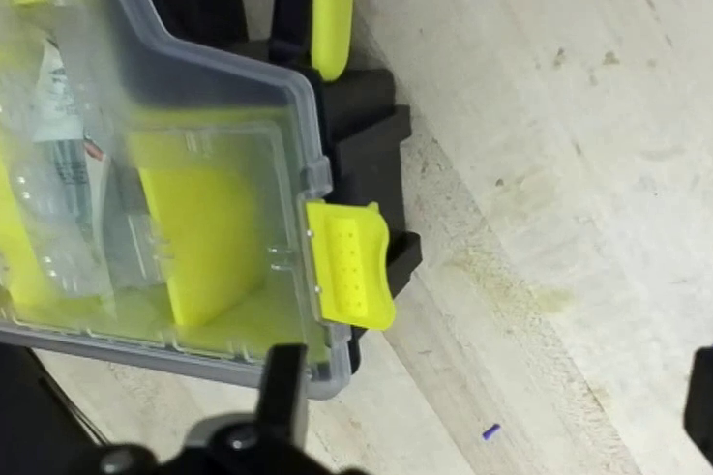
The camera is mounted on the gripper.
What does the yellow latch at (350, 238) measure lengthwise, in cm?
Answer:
about 4.6 cm
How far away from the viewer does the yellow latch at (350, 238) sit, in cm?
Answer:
about 25.8 cm
